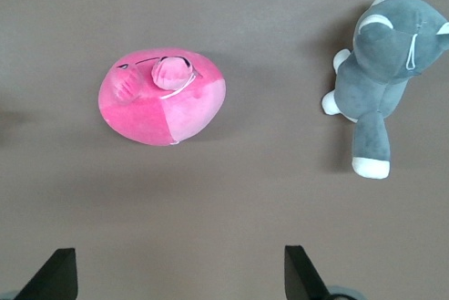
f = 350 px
**Do the fingers need to come up or go down in the wrist cam's view to aim at the pink toy located at column 160, row 95?
[A] down
[B] up**
B

**Would the gripper still be short of the pink toy located at column 160, row 95 after advancing 67 cm in the direction it points?
[A] Yes
[B] No**
B

**For alignment with the pink toy located at column 160, row 95, would you move the gripper left or right?
[A] left
[B] right**
A

